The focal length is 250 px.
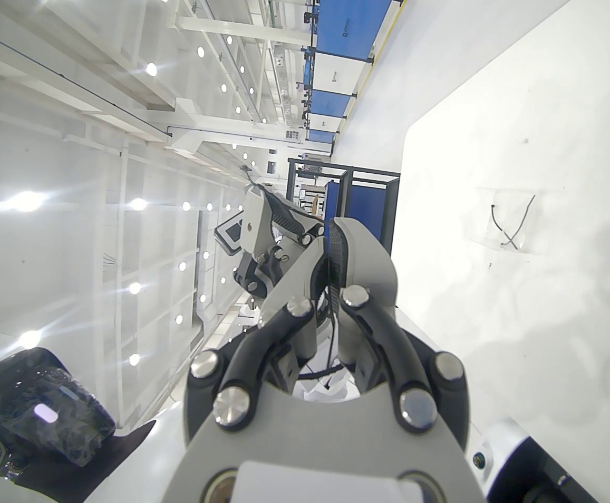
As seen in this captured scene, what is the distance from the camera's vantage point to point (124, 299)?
14.060 ft

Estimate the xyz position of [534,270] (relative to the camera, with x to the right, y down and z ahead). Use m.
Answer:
(0.323, 0.028, 0.322)

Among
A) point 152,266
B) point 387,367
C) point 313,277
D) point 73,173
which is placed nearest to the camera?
point 387,367

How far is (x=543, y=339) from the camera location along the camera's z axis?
301 millimetres

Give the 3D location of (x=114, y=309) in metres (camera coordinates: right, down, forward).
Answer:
(-2.978, 0.930, 4.112)

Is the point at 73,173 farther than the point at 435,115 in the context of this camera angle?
Yes

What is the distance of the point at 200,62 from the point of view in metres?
4.853

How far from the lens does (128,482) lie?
366 millimetres

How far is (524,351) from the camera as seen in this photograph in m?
0.329

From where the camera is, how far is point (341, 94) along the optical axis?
193.57 inches

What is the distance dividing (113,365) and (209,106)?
5196 mm

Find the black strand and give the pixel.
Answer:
(330,276)

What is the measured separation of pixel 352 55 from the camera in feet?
12.998

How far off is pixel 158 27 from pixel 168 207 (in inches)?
117.45

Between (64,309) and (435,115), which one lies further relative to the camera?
(64,309)

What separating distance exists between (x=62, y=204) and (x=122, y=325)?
2145 mm

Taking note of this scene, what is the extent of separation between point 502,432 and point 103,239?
4722mm

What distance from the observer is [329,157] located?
6217mm
